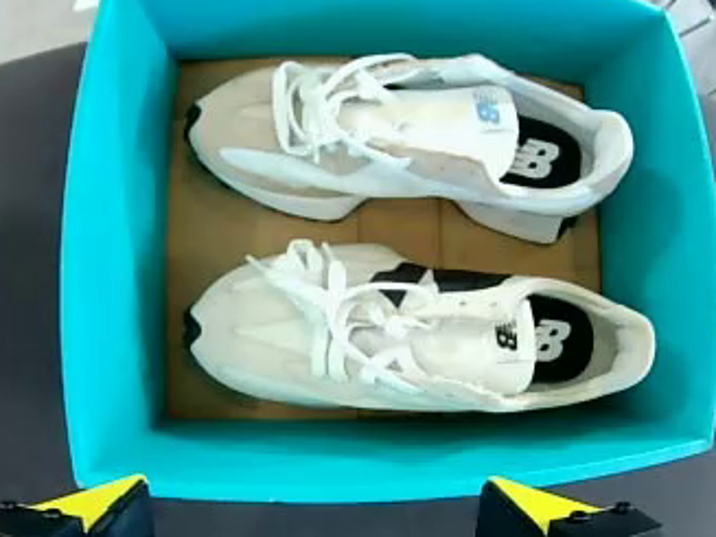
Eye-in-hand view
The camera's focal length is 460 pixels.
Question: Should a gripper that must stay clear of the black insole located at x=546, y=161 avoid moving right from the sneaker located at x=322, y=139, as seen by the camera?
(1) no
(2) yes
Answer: 2

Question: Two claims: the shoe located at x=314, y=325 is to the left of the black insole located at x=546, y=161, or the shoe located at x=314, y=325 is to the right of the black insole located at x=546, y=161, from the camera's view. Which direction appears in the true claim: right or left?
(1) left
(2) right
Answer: 1

